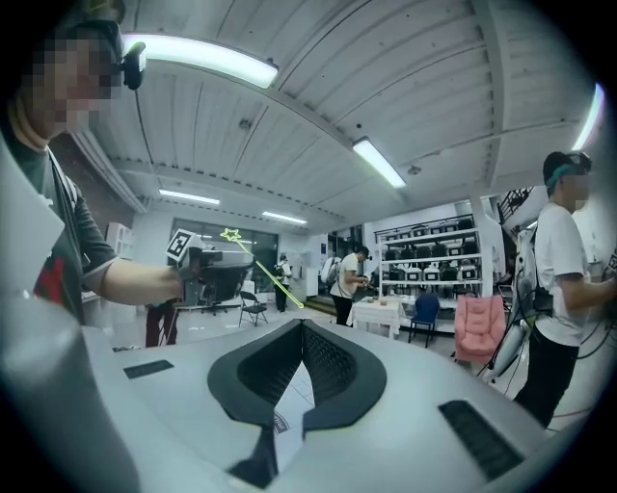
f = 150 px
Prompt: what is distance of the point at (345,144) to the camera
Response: 148.9 centimetres

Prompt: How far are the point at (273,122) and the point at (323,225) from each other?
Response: 385.6 centimetres

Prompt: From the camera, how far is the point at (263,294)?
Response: 476.2 centimetres

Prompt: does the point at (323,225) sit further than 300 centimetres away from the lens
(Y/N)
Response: Y

